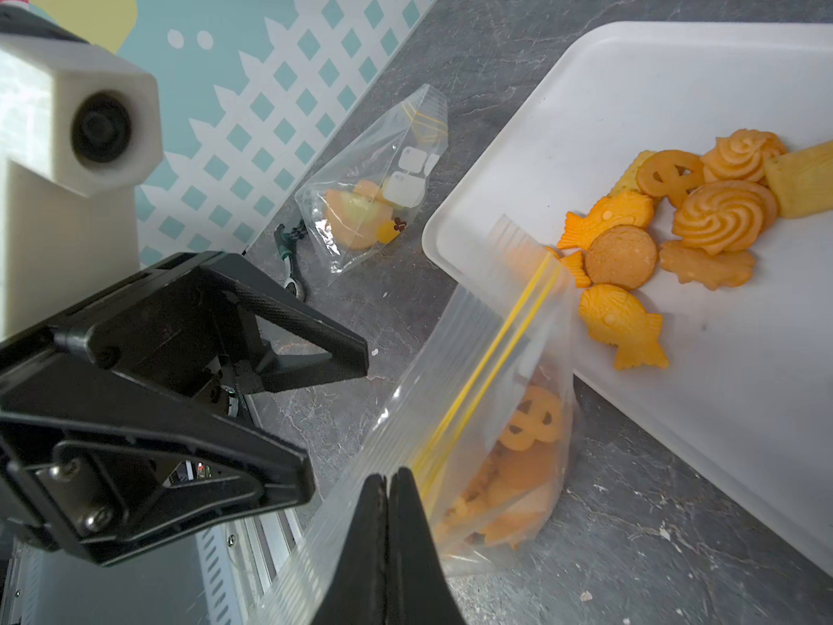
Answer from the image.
Operator: Suppose a robot must pull the tray located at (768, 404), not push it, so it lines up with the image centre. Which side of the tray located at (768, 404) should the gripper hold, right or left?
Robot: Left.
Operator: To slide the tray located at (768, 404) away from the centre of the photo, which side of it should you push on, right or left?
Robot: Left.
